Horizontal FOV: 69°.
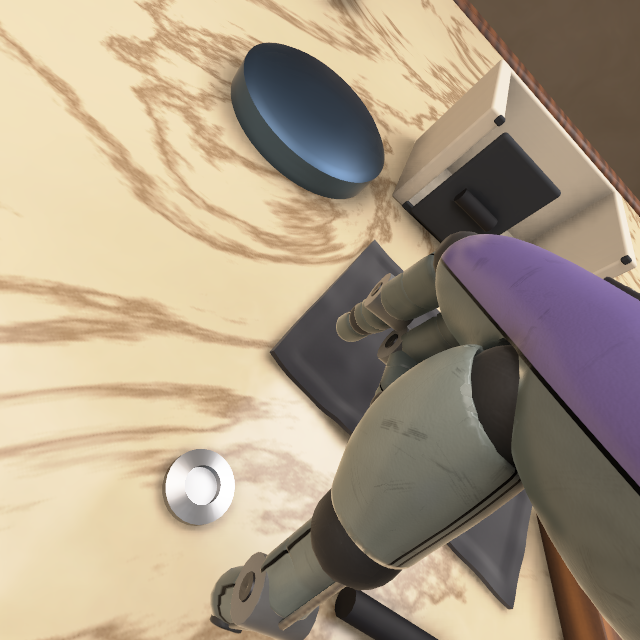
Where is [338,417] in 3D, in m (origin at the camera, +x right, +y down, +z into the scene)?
(0.012, 0.066, 0.311)

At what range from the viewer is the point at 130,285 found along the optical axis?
10.72 inches

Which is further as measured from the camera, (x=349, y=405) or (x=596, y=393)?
(x=349, y=405)

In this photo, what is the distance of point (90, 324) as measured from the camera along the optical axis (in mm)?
249

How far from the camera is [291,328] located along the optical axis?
0.325m

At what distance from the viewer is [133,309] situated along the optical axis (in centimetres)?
26.7

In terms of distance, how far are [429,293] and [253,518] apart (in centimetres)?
18.0

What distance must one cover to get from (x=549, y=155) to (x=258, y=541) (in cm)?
51.9

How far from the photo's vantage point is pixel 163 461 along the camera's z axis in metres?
0.241

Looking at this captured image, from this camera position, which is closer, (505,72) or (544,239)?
(505,72)

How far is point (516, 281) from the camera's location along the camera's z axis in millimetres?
90

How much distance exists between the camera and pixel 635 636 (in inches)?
2.18

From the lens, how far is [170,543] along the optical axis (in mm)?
227

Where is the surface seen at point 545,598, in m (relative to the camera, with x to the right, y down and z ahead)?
(0.180, 0.222, 0.368)

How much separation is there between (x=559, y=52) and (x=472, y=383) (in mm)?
4315

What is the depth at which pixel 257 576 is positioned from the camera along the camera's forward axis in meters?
0.115

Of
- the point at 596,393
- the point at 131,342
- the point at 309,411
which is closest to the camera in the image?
the point at 596,393

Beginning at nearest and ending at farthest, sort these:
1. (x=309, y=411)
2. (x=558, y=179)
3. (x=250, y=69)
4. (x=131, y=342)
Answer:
(x=131, y=342) < (x=309, y=411) < (x=250, y=69) < (x=558, y=179)

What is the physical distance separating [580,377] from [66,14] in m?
0.415

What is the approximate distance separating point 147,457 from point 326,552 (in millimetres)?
168

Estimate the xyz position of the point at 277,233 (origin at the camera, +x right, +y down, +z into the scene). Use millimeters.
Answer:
(-34, -68, 365)

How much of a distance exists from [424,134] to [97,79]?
0.377 meters

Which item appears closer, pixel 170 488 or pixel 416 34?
pixel 170 488
